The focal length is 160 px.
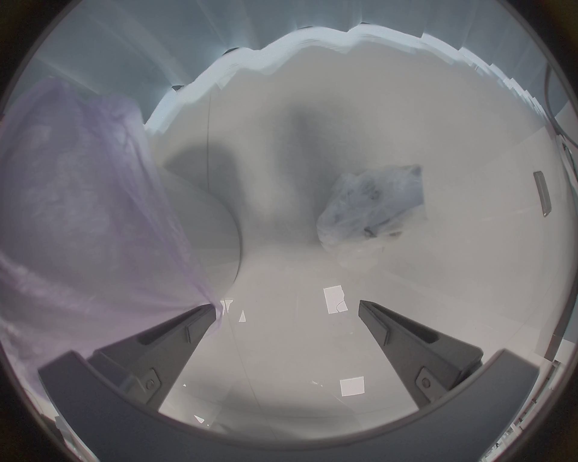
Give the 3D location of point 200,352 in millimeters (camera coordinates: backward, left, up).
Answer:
(-213, 160, -220)

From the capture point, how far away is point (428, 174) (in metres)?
0.170

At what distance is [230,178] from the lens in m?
0.232

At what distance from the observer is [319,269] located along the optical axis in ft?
0.623

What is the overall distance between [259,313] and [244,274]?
0.059 metres

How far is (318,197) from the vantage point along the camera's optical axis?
19.9 cm

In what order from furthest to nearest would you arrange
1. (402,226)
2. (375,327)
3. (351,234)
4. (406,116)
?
(406,116) > (351,234) > (402,226) > (375,327)

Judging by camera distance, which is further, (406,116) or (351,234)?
(406,116)

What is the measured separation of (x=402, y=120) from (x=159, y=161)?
0.490 m

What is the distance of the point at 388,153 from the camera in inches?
7.27

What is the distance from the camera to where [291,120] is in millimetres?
218

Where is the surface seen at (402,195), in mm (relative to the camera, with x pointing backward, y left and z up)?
(-97, -83, 26)

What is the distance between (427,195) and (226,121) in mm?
356

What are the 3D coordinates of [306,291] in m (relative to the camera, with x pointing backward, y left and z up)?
(-0.191, -0.022, -0.077)

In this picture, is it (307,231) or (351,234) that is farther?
(307,231)

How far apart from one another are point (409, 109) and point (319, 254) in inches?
11.49

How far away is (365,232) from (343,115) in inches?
7.97

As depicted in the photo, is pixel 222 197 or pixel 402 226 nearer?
pixel 402 226

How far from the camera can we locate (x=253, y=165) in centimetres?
22.5

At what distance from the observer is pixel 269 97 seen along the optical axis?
231 millimetres

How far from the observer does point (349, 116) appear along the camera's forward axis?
20.0 cm

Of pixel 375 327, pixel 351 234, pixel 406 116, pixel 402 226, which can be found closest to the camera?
pixel 375 327
